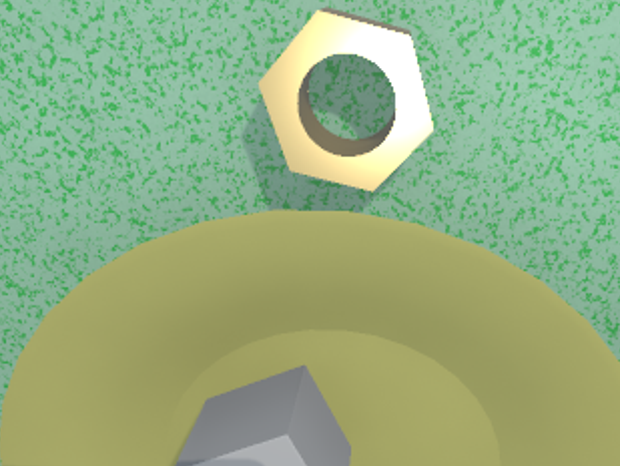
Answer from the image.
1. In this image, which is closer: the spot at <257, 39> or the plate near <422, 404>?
the spot at <257, 39>
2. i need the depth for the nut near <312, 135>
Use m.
about 0.141 metres
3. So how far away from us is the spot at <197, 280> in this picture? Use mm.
about 155 millimetres
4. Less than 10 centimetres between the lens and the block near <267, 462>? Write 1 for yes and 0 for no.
0
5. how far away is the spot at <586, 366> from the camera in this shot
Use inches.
about 5.7 inches
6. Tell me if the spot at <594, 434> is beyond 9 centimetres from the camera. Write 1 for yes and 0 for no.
1
